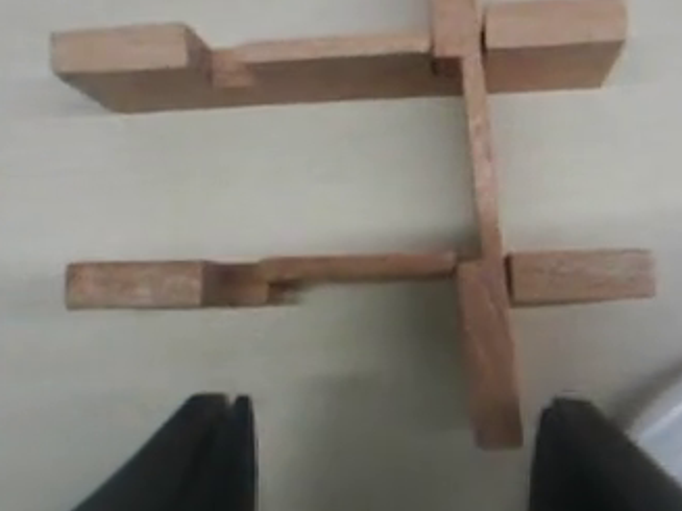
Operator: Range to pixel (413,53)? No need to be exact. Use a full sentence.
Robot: Seen from the camera, pixel (413,53) lies at a depth of 130 millimetres.
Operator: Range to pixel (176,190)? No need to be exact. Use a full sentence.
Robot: Seen from the camera, pixel (176,190) lies at a depth of 157 millimetres.
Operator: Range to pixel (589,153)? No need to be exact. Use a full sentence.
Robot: Seen from the camera, pixel (589,153) lies at a depth of 150 millimetres.
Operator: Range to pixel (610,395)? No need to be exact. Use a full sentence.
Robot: Seen from the camera, pixel (610,395) lies at a depth of 146 millimetres.
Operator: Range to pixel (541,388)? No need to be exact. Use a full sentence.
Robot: Seen from the camera, pixel (541,388) lies at a depth of 148 millimetres.
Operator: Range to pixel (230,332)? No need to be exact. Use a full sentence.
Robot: Seen from the camera, pixel (230,332) lies at a depth of 155 millimetres.
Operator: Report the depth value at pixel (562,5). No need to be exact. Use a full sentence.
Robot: The distance between the camera and pixel (562,5) comes out to 124 millimetres.
